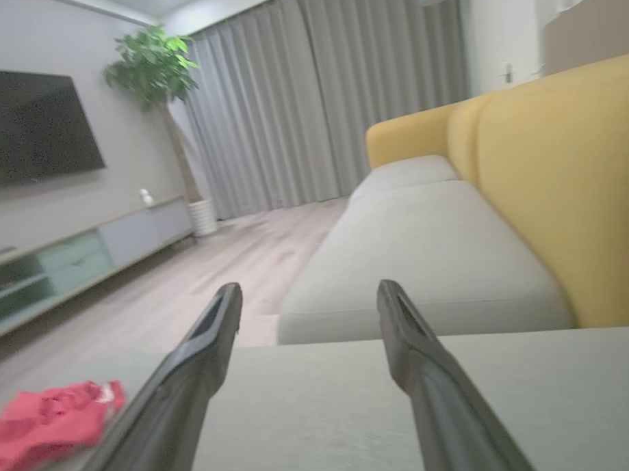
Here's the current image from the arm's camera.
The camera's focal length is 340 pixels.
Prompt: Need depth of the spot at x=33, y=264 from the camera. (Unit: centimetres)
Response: 190.4 cm

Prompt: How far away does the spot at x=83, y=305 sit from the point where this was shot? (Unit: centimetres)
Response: 224.0 cm

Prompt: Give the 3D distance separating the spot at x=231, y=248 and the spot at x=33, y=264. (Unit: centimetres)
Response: 133.1 cm

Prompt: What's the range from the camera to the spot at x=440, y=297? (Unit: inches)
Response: 24.6 in

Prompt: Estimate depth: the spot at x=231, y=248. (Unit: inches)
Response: 111.3 in

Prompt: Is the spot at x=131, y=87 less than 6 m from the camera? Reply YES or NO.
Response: YES

